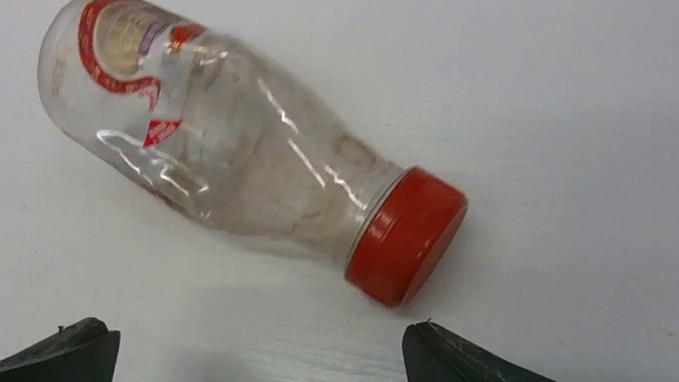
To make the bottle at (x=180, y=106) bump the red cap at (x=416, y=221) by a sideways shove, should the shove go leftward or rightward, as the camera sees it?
rightward
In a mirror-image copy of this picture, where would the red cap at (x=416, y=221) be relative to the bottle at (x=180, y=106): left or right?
left
